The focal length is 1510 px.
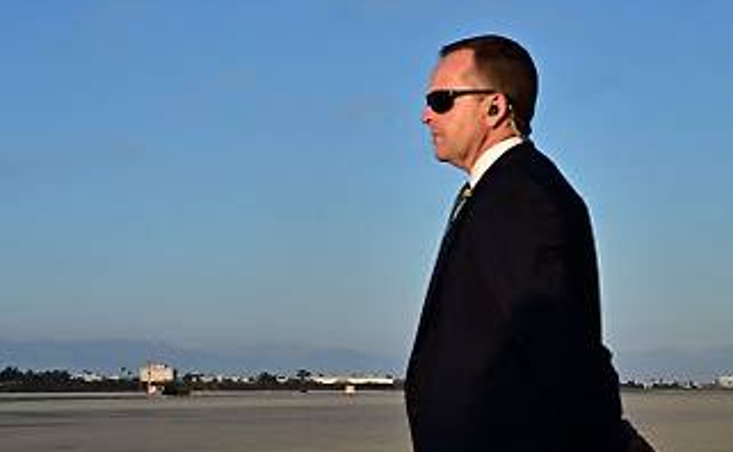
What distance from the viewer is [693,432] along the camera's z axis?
33540 mm

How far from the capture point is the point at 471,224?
378cm

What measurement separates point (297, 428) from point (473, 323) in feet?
102

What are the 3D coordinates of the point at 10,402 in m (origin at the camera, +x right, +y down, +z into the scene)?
(-15.36, 7.65, 64.62)

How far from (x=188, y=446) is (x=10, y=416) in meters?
19.4

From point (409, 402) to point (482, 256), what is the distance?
0.45 metres

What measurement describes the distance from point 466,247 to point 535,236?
20 centimetres

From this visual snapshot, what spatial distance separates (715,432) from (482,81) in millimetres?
30749

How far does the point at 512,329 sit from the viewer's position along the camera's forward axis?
3632mm

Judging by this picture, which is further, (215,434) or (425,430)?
(215,434)

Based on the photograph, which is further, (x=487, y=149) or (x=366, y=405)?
(x=366, y=405)

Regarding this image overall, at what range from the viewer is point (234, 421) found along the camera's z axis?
3883cm

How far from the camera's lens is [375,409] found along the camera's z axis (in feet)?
180

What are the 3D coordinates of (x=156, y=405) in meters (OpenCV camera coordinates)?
(-8.27, 7.05, 59.25)

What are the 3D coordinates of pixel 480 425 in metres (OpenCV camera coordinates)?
(0.27, 0.48, 3.68)

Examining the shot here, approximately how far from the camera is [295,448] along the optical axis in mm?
24904

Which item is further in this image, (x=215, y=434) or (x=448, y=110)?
(x=215, y=434)

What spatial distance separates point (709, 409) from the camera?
56.4 m

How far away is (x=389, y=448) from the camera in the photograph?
998 inches

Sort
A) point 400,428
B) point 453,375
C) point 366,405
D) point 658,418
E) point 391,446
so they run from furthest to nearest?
point 366,405 → point 658,418 → point 400,428 → point 391,446 → point 453,375

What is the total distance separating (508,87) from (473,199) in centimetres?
37

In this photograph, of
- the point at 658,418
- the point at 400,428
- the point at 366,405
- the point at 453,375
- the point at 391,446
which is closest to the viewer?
the point at 453,375

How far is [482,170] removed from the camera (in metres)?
3.96
